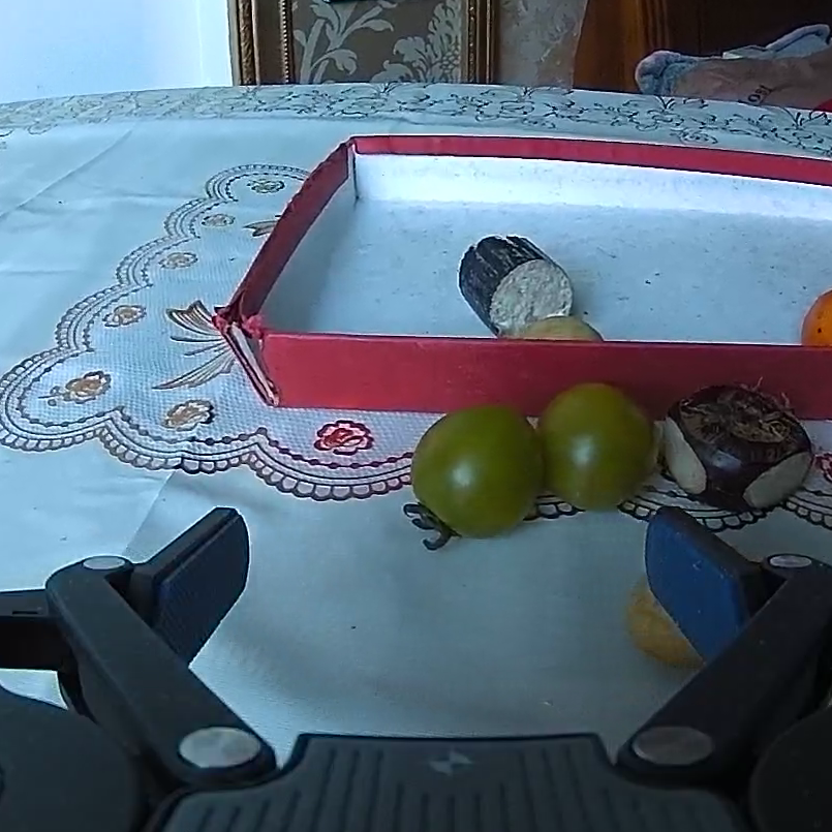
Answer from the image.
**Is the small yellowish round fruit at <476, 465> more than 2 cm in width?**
Yep

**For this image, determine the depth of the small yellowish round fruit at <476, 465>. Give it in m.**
Roughly 0.188 m from the viewpoint.

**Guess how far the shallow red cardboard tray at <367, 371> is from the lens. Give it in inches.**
I'd estimate 9.1 in.

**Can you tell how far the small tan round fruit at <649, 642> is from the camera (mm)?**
Looks like 161 mm.

